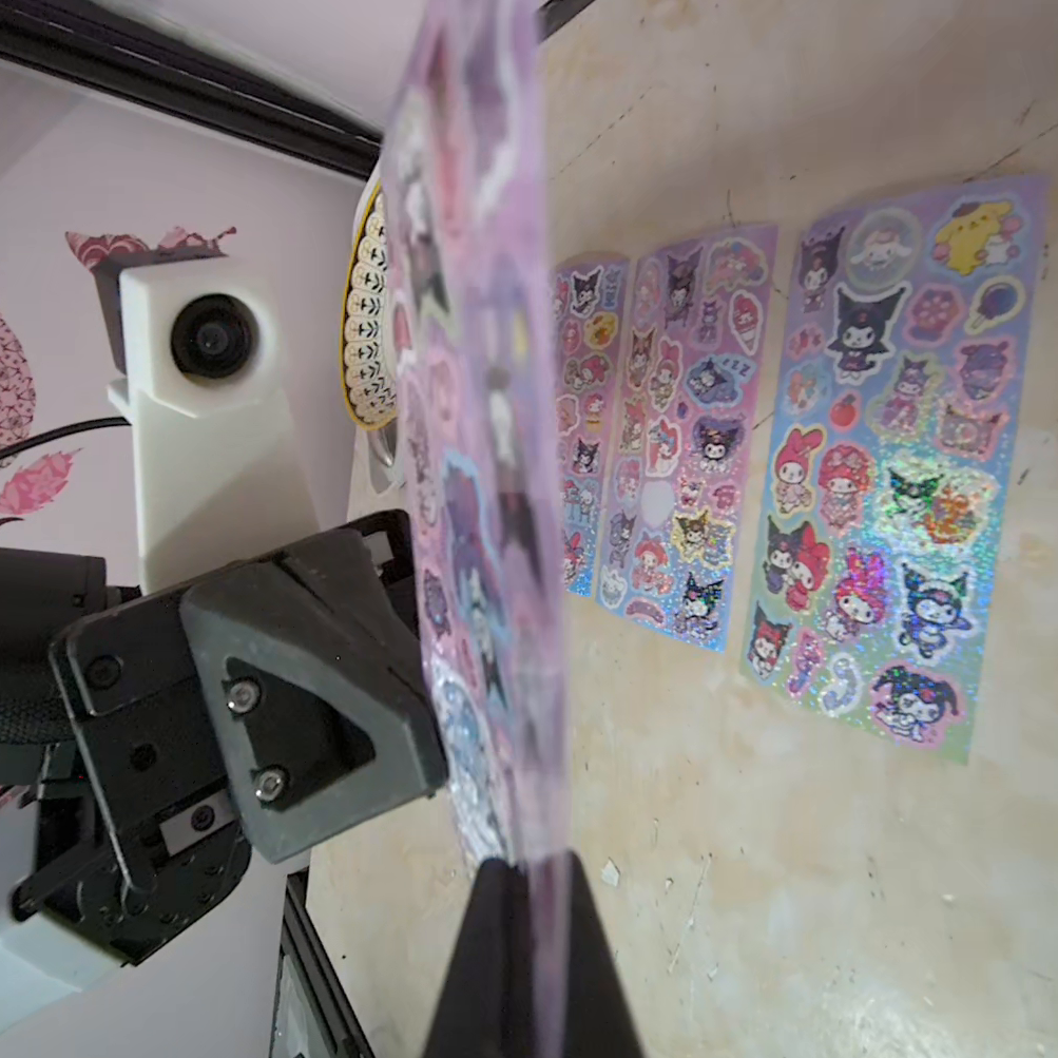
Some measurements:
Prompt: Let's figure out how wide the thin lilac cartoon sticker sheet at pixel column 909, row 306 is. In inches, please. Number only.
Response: 3.3

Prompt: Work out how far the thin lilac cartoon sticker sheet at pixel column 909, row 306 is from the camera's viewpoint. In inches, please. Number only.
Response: 9.6

